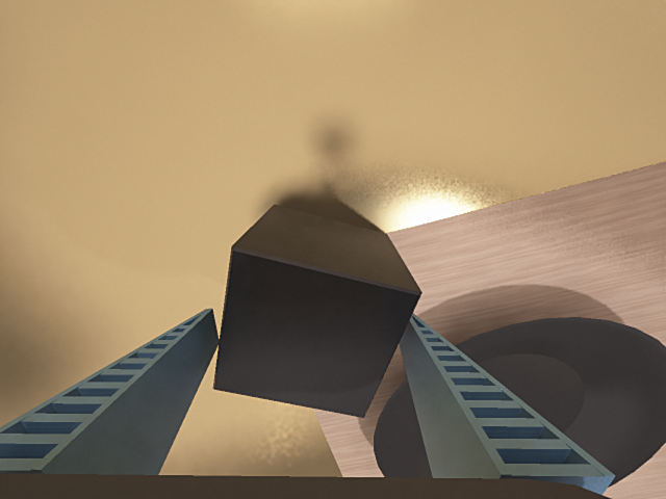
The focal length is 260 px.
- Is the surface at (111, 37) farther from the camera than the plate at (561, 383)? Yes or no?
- No
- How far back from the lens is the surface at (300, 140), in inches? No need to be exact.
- 4 inches
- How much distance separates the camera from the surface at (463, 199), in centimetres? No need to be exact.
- 12 centimetres
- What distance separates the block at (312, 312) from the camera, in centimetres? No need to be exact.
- 8 centimetres
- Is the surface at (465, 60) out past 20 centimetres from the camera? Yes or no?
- No
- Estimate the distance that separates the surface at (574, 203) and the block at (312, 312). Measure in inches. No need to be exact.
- 5 inches
